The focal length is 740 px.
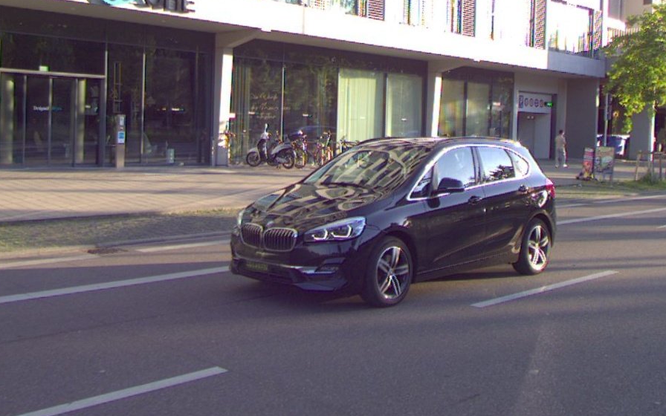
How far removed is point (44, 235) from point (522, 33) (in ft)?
92.0

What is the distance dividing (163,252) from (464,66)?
2612 centimetres

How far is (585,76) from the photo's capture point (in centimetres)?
3965

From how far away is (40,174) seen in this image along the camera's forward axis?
1731 cm

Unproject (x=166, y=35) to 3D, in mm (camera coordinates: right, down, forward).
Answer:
(-5098, -5068, 21836)

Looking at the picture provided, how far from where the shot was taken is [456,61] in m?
30.8

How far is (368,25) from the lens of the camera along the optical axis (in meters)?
25.2

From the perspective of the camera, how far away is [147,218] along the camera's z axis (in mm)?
12355

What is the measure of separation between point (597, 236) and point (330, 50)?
54.8ft

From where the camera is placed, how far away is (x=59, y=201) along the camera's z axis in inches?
520

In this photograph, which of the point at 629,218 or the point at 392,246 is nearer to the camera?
the point at 392,246

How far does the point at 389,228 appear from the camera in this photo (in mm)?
6851

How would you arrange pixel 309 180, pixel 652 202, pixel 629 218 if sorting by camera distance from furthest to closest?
pixel 652 202, pixel 629 218, pixel 309 180

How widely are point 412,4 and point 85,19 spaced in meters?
12.6

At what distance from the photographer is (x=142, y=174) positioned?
61.1 ft

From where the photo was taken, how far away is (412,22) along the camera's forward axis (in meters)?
26.9

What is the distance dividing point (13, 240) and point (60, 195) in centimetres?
439

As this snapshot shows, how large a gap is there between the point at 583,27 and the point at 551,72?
265cm

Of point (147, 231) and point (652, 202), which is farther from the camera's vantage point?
point (652, 202)

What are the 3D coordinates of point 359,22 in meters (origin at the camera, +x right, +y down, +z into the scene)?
(0.87, -6.05, 24.84)

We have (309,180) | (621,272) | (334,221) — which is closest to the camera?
(334,221)

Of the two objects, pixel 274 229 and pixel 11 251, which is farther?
pixel 11 251

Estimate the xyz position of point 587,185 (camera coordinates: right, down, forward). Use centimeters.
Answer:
(796, -75, 2428)
